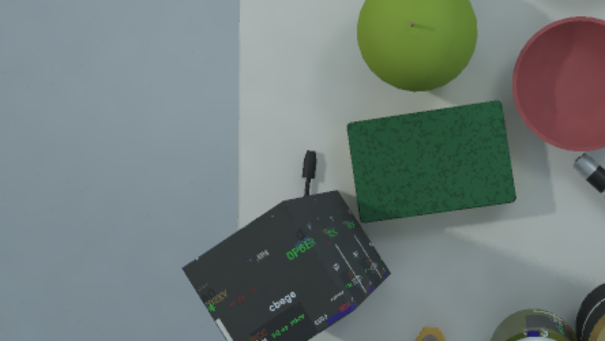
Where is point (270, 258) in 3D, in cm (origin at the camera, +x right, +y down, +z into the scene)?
(-1.8, 4.8, 62.0)

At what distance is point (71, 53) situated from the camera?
5.937 feet

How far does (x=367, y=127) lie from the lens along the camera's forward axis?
2.561 ft

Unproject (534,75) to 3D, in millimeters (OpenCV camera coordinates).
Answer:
(163, -66, 775)

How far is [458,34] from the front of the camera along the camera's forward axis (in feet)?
2.390

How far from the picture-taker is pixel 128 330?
70.76 inches

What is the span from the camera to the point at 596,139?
0.757 m

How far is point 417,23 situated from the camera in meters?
0.722

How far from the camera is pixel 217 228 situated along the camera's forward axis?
5.802ft

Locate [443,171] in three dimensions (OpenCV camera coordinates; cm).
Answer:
(9.8, 0.1, 77.1)

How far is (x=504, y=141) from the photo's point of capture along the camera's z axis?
0.763m

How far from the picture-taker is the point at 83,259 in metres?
1.810
